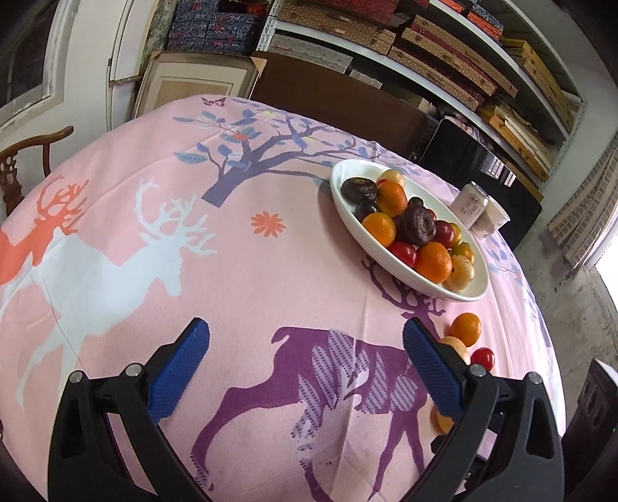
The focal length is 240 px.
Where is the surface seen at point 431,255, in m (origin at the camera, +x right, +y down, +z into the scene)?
(0.123, 0.000, 0.210)

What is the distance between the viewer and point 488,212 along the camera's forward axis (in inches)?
15.07

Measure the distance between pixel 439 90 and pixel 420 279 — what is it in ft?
3.886

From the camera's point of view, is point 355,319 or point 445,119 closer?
point 355,319

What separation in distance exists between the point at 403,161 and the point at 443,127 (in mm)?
630

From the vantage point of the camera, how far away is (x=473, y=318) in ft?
0.619

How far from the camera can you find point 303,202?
260 millimetres

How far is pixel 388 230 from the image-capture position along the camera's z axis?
21.2 cm

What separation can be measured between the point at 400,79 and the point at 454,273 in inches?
47.22

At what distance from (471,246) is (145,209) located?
425mm

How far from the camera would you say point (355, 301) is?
0.196 meters

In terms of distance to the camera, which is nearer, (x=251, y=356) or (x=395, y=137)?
(x=251, y=356)

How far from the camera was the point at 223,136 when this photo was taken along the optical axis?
32.0 centimetres

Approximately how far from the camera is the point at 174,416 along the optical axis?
3.70 inches

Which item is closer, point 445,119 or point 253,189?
point 253,189

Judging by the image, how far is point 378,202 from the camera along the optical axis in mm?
283

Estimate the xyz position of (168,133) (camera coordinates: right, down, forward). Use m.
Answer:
(-0.198, -0.177, 0.271)
